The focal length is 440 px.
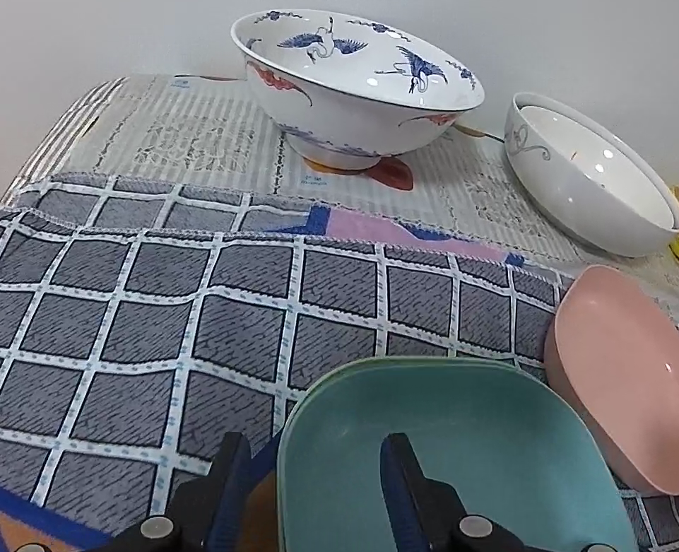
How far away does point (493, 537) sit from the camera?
7.0 cm

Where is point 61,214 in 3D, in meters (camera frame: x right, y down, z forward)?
(-0.161, -0.041, 0.217)

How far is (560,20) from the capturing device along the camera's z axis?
341mm

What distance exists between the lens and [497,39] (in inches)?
14.24

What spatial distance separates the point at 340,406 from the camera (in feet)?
0.508

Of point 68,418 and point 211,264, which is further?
point 211,264

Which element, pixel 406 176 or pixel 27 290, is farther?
pixel 406 176

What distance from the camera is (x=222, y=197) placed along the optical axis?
0.252 meters

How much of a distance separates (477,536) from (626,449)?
199 mm

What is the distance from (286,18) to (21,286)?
0.280 m

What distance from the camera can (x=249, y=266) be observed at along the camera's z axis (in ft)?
0.672

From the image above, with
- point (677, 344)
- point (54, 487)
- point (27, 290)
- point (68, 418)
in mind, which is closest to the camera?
point (54, 487)

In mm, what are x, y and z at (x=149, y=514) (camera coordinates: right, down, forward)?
(-63, 78, 119)

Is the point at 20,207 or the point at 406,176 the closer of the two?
the point at 20,207

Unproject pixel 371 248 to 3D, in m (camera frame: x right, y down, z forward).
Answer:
(0.017, -0.015, 0.234)

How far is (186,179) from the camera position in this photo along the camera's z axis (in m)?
0.261

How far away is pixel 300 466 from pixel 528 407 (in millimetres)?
105

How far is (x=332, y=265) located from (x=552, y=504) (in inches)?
6.13

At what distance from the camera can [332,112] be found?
0.239 meters

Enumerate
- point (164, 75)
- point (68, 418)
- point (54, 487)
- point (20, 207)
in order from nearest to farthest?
1. point (54, 487)
2. point (68, 418)
3. point (20, 207)
4. point (164, 75)

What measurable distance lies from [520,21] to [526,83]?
0.228 feet

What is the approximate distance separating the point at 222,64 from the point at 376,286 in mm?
284

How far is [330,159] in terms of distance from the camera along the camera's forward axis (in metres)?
0.304
